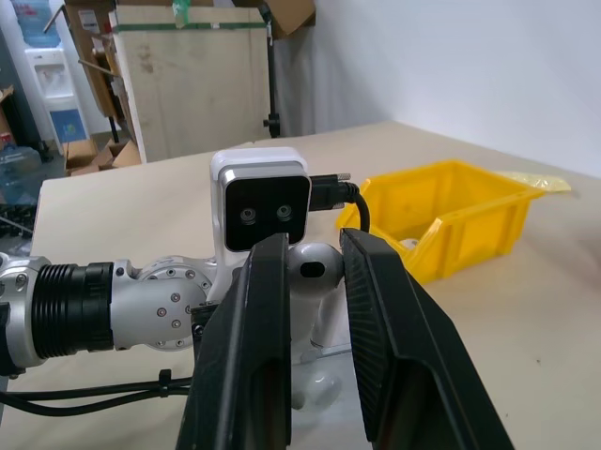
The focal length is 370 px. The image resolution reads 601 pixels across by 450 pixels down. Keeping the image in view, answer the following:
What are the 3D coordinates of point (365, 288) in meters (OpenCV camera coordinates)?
(0.014, 0.012, 0.072)

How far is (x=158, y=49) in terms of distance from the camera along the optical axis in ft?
3.792

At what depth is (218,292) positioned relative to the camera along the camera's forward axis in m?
0.203

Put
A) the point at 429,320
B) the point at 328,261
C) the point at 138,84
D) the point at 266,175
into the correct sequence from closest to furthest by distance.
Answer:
the point at 429,320 < the point at 328,261 < the point at 266,175 < the point at 138,84

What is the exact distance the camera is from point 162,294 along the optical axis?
0.720 feet

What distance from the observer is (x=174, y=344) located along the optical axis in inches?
9.21

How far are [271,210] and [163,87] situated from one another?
3.904 feet

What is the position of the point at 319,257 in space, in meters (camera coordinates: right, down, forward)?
(0.007, 0.009, 0.097)

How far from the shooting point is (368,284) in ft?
0.232

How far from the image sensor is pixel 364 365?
2.73 inches

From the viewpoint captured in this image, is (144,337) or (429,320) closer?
(429,320)

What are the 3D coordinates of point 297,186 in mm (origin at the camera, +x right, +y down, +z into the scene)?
(1, -19, 183)

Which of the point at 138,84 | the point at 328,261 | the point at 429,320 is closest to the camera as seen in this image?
the point at 429,320

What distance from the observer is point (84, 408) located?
239mm

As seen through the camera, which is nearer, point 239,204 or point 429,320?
point 429,320

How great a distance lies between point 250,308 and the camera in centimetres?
6.5

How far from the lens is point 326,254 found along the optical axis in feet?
0.319

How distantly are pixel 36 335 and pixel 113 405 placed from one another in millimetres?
76

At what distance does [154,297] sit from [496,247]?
354 mm

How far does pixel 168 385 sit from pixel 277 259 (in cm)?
21.5

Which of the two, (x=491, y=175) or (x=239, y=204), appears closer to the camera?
(x=239, y=204)

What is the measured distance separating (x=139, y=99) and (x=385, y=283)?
130.0 cm

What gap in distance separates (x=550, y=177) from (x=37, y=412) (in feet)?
2.252
